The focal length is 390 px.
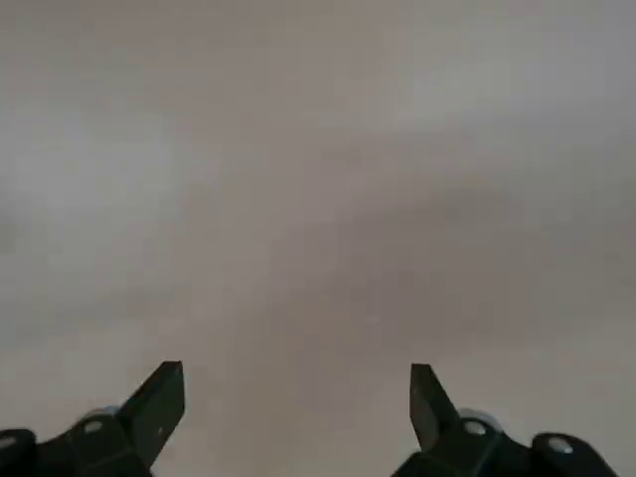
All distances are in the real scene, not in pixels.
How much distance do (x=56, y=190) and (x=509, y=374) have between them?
1.850 ft

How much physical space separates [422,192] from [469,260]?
0.100m

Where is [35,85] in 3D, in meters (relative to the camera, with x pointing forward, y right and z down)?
(0.380, -0.283, -0.157)

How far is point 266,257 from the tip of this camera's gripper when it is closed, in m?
0.296

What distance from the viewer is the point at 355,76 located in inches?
16.16

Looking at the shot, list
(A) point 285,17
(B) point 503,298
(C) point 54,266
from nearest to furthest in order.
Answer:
1. (A) point 285,17
2. (C) point 54,266
3. (B) point 503,298

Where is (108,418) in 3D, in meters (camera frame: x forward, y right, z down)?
(0.101, -0.056, 0.046)

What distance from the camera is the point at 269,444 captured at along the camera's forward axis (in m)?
0.487

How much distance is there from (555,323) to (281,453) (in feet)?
1.240

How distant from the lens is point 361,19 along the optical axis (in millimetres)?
399

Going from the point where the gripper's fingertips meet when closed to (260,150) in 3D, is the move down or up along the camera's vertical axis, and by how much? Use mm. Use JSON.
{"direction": "up", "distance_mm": 152}

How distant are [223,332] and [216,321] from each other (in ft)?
0.052

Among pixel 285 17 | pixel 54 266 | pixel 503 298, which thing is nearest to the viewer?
pixel 285 17

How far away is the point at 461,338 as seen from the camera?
1.538ft

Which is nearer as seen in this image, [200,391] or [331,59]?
[331,59]

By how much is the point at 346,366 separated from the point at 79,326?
0.315 metres

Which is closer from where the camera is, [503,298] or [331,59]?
[331,59]

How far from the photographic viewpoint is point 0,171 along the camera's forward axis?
394 millimetres

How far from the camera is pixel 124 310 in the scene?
1.448 feet

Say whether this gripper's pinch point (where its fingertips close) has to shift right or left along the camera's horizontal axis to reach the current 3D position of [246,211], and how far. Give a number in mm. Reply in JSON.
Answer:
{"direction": "left", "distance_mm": 73}

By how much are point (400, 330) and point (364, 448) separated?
0.547ft

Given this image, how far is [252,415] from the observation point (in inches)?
18.75

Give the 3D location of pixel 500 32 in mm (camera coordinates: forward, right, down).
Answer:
(411, 194, -228)

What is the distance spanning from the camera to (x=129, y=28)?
0.378 m

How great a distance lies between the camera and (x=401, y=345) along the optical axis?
0.470 m

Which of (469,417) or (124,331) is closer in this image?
(469,417)

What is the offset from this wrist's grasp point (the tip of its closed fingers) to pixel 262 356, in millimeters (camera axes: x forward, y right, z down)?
(308, -60, 85)
